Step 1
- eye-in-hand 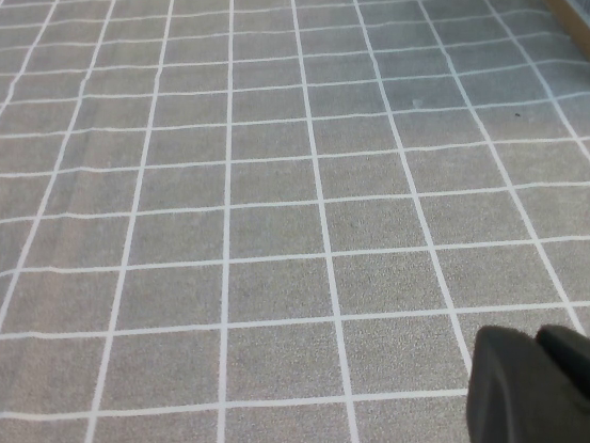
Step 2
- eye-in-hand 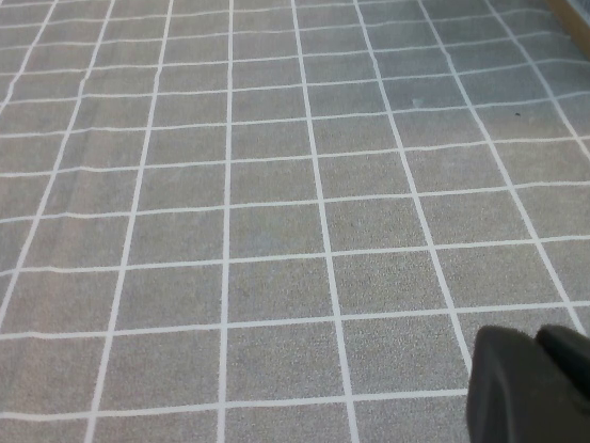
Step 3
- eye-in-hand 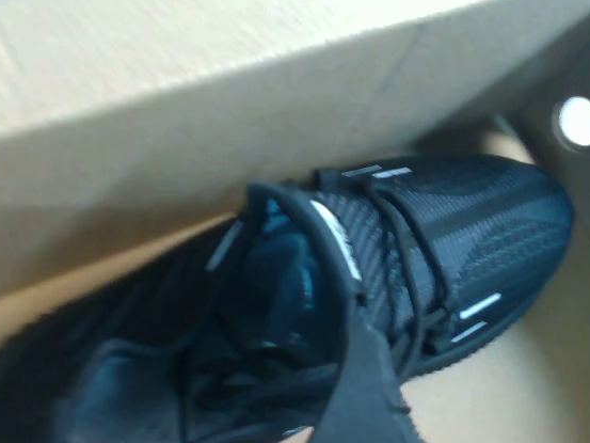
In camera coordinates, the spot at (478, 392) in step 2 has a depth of 10.6 cm.
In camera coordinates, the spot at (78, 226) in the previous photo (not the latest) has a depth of 32.8 cm.
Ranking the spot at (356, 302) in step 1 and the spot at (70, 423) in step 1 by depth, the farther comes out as the spot at (356, 302) in step 1.
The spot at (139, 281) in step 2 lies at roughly 29.7 cm from the camera.
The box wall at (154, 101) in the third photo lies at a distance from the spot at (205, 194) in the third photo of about 8.6 cm.
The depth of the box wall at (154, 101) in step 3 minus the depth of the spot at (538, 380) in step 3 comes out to -14.1 cm.
